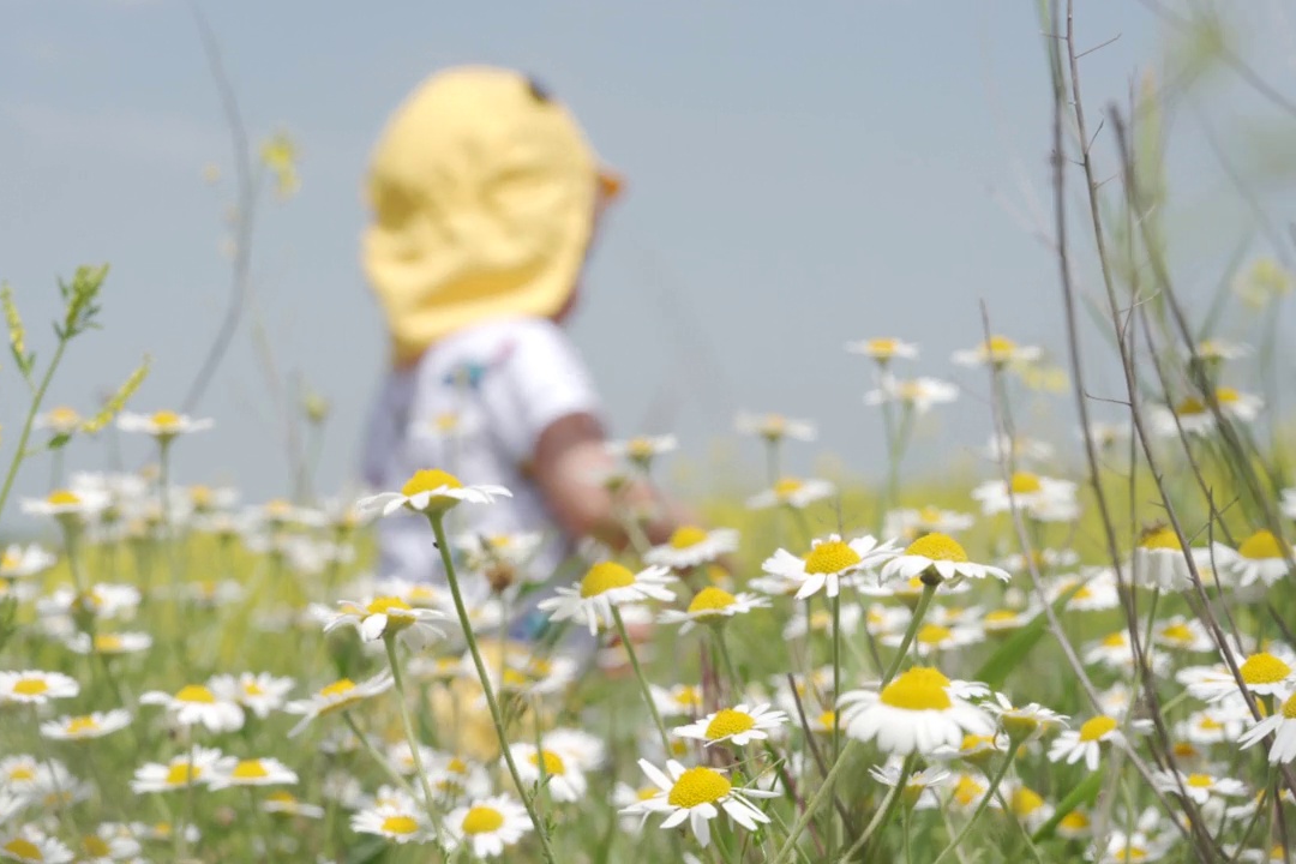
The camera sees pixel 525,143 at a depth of 1.9 m.
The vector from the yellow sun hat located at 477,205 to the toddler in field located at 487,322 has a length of 0.1 m.
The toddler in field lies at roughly 1.8 m from the camera.
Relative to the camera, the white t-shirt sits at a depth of 1.8 m.
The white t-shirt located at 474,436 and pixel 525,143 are 0.3 m apart.
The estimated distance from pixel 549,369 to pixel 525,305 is 0.1 m.
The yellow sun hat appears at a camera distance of 1.9 m.
